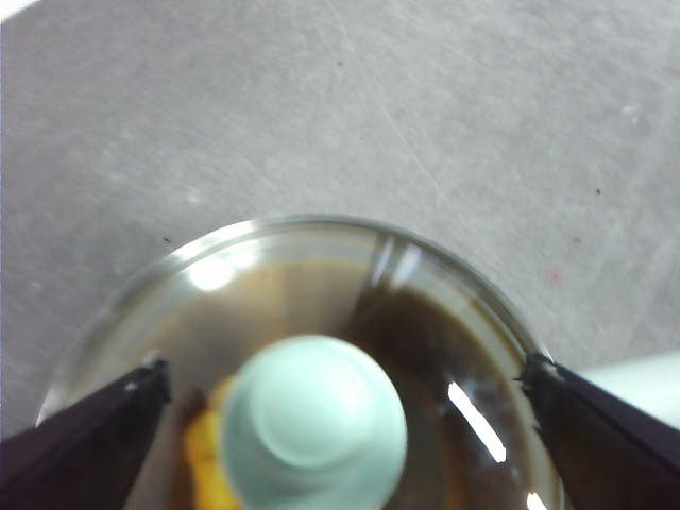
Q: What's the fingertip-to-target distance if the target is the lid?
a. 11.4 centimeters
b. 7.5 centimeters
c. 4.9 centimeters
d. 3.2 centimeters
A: c. 4.9 centimeters
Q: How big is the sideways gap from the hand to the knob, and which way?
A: 0.8 centimeters left
